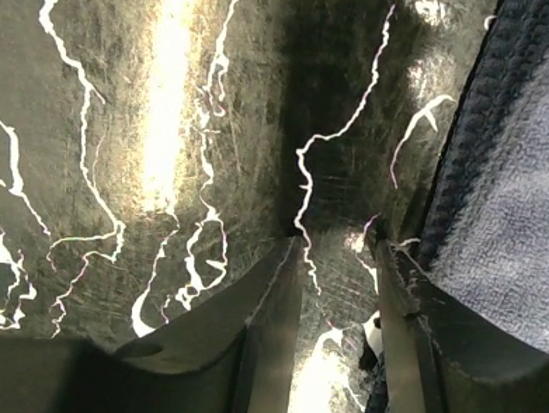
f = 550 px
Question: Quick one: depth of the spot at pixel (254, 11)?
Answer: 125 mm.

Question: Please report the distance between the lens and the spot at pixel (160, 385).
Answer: Its depth is about 44 mm.

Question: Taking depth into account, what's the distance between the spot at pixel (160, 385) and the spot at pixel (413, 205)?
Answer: It comes to 110 mm.

